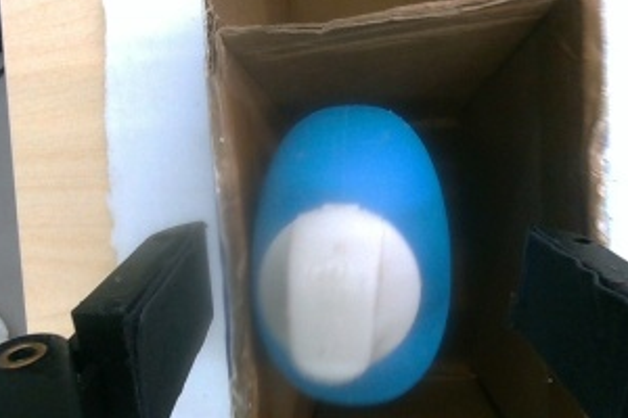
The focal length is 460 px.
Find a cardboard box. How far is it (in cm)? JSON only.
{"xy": [472, 57], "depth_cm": 15.7}
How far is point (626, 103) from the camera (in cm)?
26.6
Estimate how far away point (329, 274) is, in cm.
8.3
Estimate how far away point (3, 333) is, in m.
1.02
